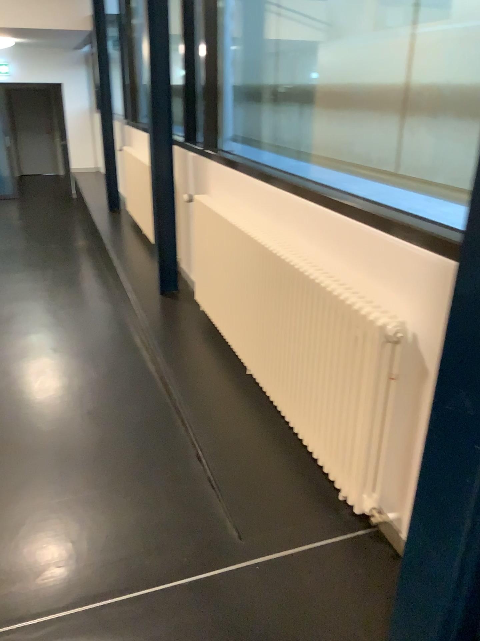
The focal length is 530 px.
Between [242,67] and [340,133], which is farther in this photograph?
[242,67]

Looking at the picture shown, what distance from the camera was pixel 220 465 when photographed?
2.29m

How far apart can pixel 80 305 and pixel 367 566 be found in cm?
335

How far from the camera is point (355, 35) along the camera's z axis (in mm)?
2188

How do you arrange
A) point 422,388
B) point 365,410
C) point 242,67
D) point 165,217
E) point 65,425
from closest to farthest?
point 422,388, point 365,410, point 65,425, point 242,67, point 165,217

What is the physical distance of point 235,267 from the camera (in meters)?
2.88

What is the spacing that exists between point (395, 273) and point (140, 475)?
1.36m

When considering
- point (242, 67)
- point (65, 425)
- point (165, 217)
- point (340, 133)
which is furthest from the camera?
point (165, 217)

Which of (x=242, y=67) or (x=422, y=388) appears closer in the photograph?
(x=422, y=388)

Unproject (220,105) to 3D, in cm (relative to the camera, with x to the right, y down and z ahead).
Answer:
(-14, -153, 390)

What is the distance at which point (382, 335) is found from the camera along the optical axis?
1.65m

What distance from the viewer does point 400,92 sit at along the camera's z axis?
190 cm

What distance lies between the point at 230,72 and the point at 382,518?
3086mm

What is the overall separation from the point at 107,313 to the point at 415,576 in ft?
11.2

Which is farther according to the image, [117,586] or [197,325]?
[197,325]

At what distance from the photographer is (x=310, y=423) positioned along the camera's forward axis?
217cm

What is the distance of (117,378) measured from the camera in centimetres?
320

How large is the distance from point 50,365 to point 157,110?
1.92 m

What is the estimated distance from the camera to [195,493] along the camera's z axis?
2.14 metres

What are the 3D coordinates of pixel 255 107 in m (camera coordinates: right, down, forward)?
(0.10, -1.26, 3.25)

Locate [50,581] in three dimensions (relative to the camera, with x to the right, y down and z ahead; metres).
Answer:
(-0.62, 0.87, 1.73)

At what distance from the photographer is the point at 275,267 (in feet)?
7.74

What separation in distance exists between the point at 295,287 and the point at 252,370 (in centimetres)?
74
